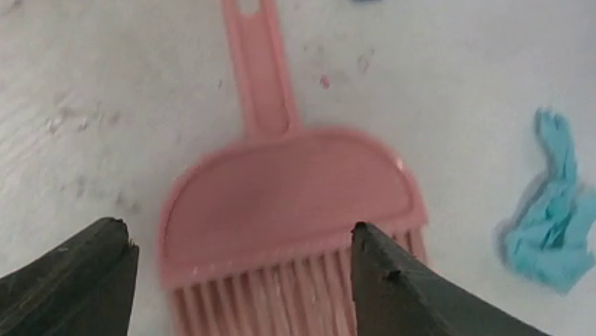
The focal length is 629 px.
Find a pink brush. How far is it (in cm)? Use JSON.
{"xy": [287, 197], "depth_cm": 27.2}
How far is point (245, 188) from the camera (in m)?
0.27
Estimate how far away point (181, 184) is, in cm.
26.2
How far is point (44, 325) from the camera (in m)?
0.09
